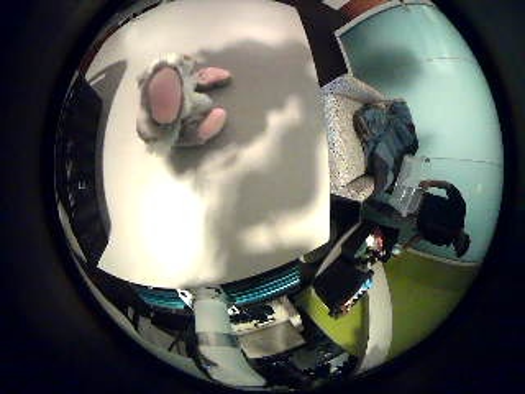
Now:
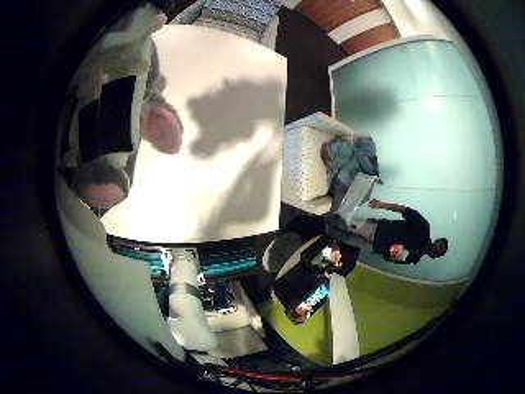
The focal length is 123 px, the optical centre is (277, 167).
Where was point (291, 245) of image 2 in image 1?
hidden
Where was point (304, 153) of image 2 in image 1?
[335, 126]
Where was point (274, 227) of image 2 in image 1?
[325, 239]
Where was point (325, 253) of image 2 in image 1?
[369, 242]
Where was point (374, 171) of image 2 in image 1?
[415, 142]
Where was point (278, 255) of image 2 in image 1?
hidden
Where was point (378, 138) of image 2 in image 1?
[406, 103]
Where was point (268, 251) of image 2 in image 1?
hidden
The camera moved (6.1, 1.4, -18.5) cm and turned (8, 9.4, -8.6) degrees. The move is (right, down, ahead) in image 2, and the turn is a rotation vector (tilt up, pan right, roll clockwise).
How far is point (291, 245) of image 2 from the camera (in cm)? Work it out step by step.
Same point in image 1: hidden, so can't triangulate
Depth by eye ≈ 147.3 cm
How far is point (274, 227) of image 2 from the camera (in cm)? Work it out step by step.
Same point in image 1: (325, 239)
Lens distortion: too large to triangulate
Depth by eye ≈ 46.6 cm
